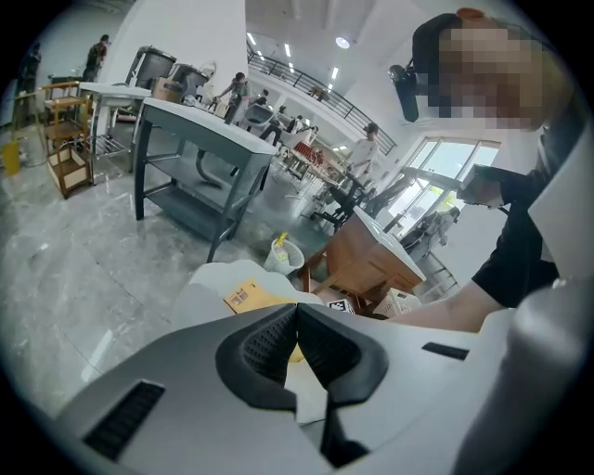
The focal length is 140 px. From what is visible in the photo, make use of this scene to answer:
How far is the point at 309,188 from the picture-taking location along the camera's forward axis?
3181 mm

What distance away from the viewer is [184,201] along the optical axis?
88.0 cm

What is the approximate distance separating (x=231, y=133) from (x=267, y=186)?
135.0 cm

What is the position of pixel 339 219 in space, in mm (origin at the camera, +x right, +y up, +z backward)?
(563, 235, -1833)

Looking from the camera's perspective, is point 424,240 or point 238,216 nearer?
point 238,216

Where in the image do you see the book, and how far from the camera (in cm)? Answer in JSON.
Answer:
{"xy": [247, 297], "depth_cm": 54.0}

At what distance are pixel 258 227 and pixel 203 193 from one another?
1.702 ft

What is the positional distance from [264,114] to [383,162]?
6176 millimetres

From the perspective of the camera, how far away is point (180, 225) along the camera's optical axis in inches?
36.67

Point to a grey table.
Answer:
(195, 157)

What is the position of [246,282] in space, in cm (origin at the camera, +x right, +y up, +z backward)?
(-22.7, -20.4, -58.6)

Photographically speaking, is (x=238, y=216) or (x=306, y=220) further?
(x=306, y=220)

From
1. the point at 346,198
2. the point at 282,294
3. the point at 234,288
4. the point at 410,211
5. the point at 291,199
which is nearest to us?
the point at 234,288

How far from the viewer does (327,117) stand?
501.9 centimetres

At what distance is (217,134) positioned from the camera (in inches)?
17.25

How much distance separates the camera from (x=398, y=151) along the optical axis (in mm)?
4774

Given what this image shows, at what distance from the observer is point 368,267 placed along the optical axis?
0.76 meters

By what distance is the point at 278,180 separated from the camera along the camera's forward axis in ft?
7.50

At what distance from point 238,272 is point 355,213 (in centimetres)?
88.2
